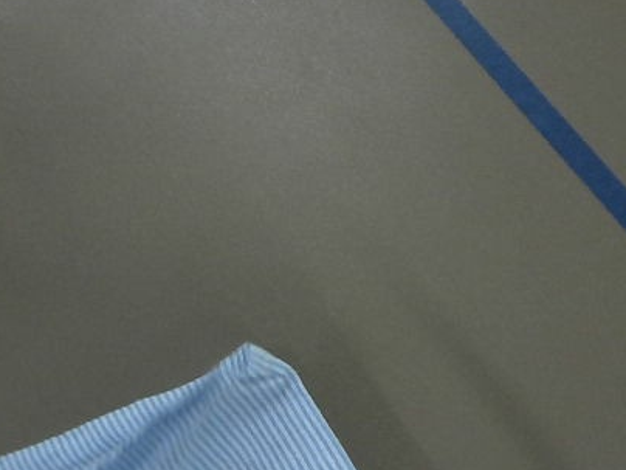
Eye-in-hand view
depth of the surface at 547,269: 0.248 m
Euclidean distance the surface at 378,188 to the surface at 333,86: 0.043 m
the surface at 383,388 range from camera: 0.244 m
depth reading for the surface at 378,188: 0.257 m
distance from camera to the surface at 306,222: 0.256 m
